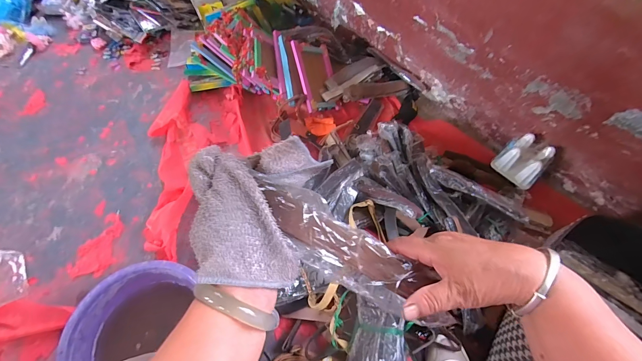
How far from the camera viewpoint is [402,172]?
2.725ft

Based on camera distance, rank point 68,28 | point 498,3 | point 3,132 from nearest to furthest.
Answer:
point 498,3, point 3,132, point 68,28

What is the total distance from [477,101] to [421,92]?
20.1 centimetres

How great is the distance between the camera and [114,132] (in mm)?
1010

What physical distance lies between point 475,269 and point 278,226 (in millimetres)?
169

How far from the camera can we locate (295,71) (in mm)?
967

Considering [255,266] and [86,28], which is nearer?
[255,266]

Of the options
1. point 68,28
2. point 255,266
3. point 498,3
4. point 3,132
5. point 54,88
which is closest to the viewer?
point 255,266

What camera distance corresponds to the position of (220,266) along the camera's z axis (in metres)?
0.249

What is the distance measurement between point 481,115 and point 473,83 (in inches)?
4.44

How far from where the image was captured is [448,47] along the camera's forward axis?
96.1cm

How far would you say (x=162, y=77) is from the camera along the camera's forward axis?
115.3 cm

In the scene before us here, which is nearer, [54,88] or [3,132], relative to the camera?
[3,132]

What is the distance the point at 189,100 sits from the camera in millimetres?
1068

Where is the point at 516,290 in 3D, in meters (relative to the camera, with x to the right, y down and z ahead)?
(0.155, 0.087, 0.248)

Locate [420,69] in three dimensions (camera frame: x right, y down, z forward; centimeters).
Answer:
(34.8, -39.0, 109.6)

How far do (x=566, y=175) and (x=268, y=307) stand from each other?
1.013 metres

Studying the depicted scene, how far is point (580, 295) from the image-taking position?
0.241 meters

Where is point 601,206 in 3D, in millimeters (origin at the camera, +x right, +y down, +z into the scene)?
(804, 73, 898)

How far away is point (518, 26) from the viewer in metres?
0.785

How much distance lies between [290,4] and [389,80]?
0.520 meters

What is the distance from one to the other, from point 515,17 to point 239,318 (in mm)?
922

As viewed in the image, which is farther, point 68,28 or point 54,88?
point 68,28
